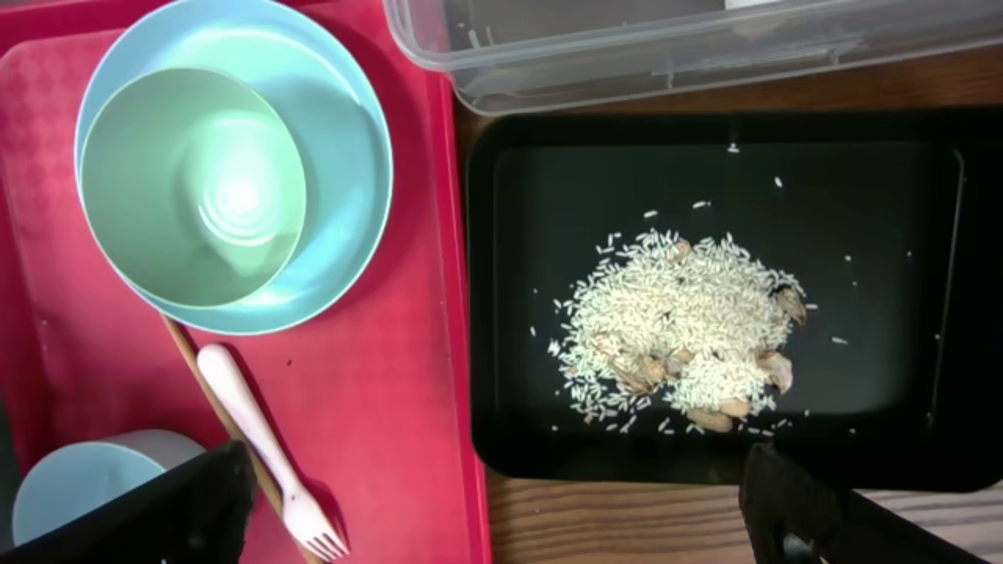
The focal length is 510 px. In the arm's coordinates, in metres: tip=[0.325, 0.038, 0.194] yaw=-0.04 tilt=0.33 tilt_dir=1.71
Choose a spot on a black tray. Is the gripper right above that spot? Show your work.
Black tray: at (886, 201)
Spot straight below the gripper: (518, 304)
Gap right in the picture: about 0.197 m
Gap up in the picture: about 0.061 m
Picture right, in the arm's axes = (cos(yaw), sin(yaw)) = (cos(-0.04), sin(-0.04)) = (0.999, -0.040)
Picture up, in the arm's axes = (-sin(yaw), cos(yaw)) = (0.040, 0.999)
Move = gap right * picture right + gap up * picture up = 0.197 * (0.999, -0.040) + 0.061 * (0.040, 0.999) = (0.199, 0.053) m
Target = tip + move = (0.325, 0.038) + (0.199, 0.053) = (0.524, 0.091) m
Distance to move = sqrt(0.199^2 + 0.053^2) = 0.206 m
Lined up (within 0.02 m)? 0.206 >= 0.02, so no
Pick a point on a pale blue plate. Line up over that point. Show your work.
Pale blue plate: at (253, 39)
Spot straight below the gripper: (518, 304)
Gap right in the picture: about -0.148 m
Gap up in the picture: about 0.146 m
Picture right, in the arm's axes = (cos(yaw), sin(yaw)) = (cos(-0.04), sin(-0.04)) = (0.999, -0.040)
Picture up, in the arm's axes = (-sin(yaw), cos(yaw)) = (0.040, 0.999)
Move = gap right * picture right + gap up * picture up = -0.148 * (0.999, -0.040) + 0.146 * (0.040, 0.999) = (-0.142, 0.152) m
Target = tip + move = (0.325, 0.038) + (-0.142, 0.152) = (0.183, 0.190) m
Distance to move = sqrt((-0.142)^2 + 0.152^2) = 0.208 m
Lined up already (within 0.02 m)? 0.208 >= 0.02, so no
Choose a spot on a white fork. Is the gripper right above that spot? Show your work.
White fork: at (304, 519)
Spot straight below the gripper: (518, 304)
Gap right in the picture: about -0.131 m
Gap up in the picture: about -0.137 m
Picture right, in the arm's axes = (cos(yaw), sin(yaw)) = (cos(-0.04), sin(-0.04)) = (0.999, -0.040)
Picture up, in the arm's axes = (-sin(yaw), cos(yaw)) = (0.040, 0.999)
Move = gap right * picture right + gap up * picture up = -0.131 * (0.999, -0.040) + (-0.137) * (0.040, 0.999) = (-0.136, -0.132) m
Target = tip + move = (0.325, 0.038) + (-0.136, -0.132) = (0.189, -0.094) m
Distance to move = sqrt((-0.136)^2 + (-0.132)^2) = 0.190 m
Lined up (within 0.02 m)? 0.190 >= 0.02, so no
